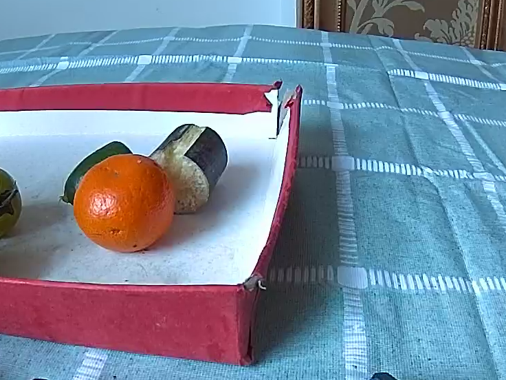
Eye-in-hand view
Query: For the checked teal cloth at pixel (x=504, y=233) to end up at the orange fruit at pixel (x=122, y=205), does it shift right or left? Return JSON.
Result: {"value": "left"}
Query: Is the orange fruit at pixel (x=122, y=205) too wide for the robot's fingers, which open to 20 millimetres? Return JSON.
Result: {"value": true}
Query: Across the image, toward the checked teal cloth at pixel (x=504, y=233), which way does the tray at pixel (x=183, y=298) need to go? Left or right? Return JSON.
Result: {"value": "right"}
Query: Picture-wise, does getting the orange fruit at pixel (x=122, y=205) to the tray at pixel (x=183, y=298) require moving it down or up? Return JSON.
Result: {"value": "down"}
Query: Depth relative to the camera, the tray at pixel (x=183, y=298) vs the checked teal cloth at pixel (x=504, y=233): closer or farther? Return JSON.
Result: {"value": "closer"}
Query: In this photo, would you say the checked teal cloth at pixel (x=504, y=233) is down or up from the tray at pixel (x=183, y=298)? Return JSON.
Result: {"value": "up"}
